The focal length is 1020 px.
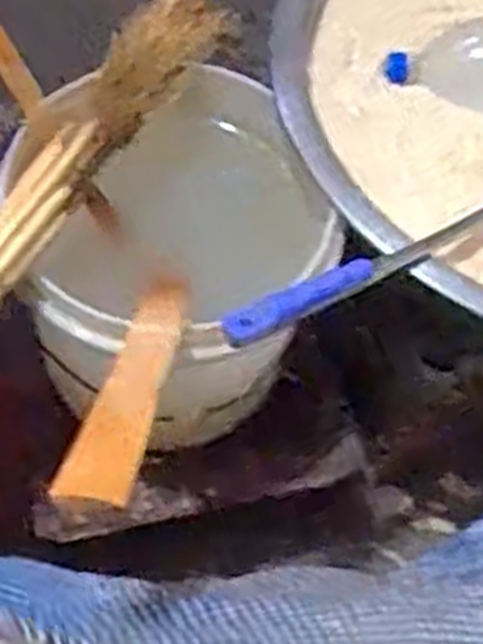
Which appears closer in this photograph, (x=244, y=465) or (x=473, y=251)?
(x=473, y=251)

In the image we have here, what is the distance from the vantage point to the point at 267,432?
0.92m

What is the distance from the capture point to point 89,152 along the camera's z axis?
717 millimetres

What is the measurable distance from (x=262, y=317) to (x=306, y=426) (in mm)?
290

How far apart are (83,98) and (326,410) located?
0.35 meters

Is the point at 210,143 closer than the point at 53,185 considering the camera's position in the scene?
No

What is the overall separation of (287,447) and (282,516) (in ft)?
0.22

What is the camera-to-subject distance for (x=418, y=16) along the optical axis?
34.62 inches

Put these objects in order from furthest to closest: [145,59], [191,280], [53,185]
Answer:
1. [191,280]
2. [145,59]
3. [53,185]

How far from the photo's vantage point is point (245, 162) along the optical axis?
84.1 centimetres

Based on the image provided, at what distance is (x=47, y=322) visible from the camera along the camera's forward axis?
0.71m

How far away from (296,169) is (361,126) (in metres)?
0.06

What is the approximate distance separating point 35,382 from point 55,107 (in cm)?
39.6

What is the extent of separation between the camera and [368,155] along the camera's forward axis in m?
0.82

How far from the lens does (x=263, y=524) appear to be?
888 mm

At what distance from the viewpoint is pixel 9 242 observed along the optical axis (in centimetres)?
66.5

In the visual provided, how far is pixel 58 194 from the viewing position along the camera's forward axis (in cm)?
68.8

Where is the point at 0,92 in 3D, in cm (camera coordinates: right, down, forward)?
(-26.1, -24.9, 107.4)

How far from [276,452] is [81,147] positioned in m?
0.35

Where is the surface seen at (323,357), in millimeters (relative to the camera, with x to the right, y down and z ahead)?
(69, 30, 879)

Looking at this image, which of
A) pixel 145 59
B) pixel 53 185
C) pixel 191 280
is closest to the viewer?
pixel 53 185

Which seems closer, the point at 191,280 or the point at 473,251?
the point at 473,251

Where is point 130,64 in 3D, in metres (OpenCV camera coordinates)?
(-0.084, -0.196, 0.759)
